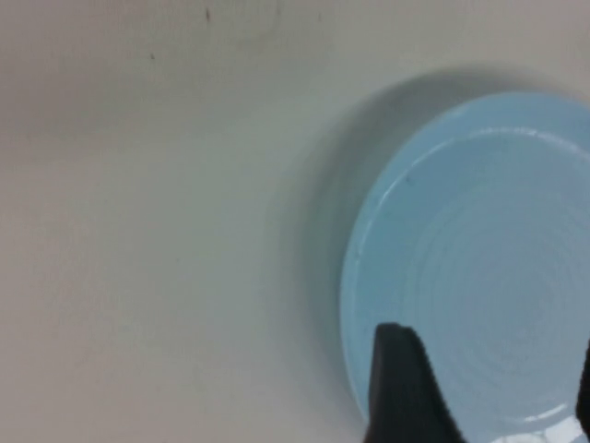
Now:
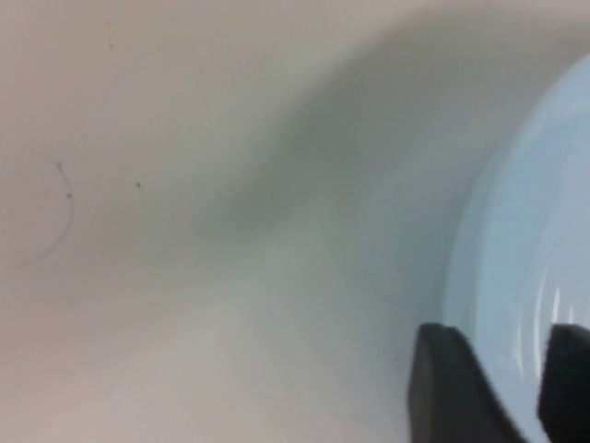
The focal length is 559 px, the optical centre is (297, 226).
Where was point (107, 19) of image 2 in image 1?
out of view
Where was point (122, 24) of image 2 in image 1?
out of view
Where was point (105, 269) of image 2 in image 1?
[290, 59]
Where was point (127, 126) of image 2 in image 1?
out of view
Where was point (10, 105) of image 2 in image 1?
out of view
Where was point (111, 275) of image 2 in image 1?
[293, 64]
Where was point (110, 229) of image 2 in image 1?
[298, 35]
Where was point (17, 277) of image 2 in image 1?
[238, 47]
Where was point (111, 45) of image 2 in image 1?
out of view
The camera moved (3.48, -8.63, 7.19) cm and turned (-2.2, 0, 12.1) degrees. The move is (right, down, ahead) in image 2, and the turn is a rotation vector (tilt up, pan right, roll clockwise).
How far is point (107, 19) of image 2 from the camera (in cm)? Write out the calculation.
Same point in image 1: out of view, so can't triangulate
Estimated depth ≈ 16.4 cm
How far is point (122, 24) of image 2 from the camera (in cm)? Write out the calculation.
Same point in image 1: out of view, so can't triangulate
Estimated depth ≈ 16.5 cm
